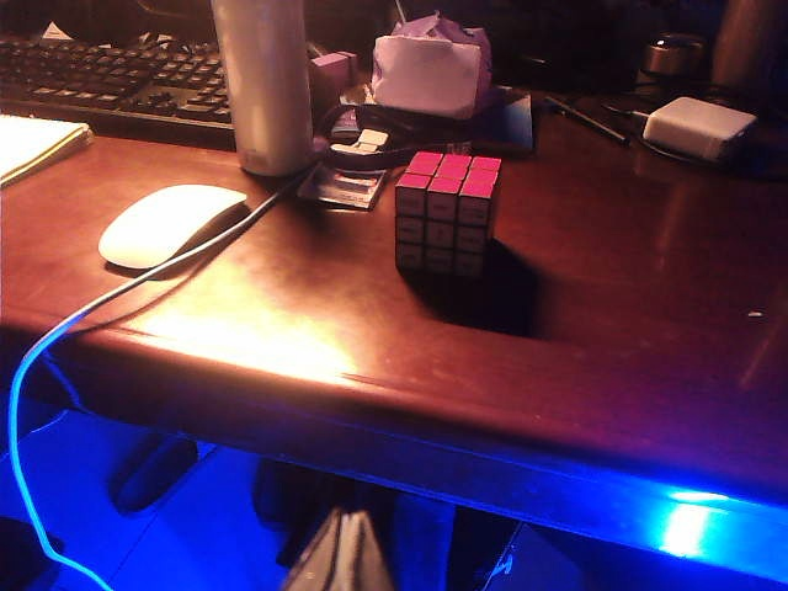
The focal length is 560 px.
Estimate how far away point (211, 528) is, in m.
0.928
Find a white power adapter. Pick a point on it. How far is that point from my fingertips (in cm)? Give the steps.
Where the fingertips would meet: pixel (349, 521), depth: about 9.5 cm
White power adapter: pixel (696, 128), depth: about 49.5 cm
Ahead = object depth - fingertip depth = 49.5 - 9.5 = 40.0 cm
Right of the fingertips: about 26.6 cm
Down from the fingertips: about -18.6 cm
Distance = sqrt(ahead^2 + right^2 + down^2) = sqrt(40.0^2 + 26.6^2 + (-18.6)^2) = 51.5 cm
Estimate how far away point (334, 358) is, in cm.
28.2
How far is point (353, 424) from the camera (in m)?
0.266
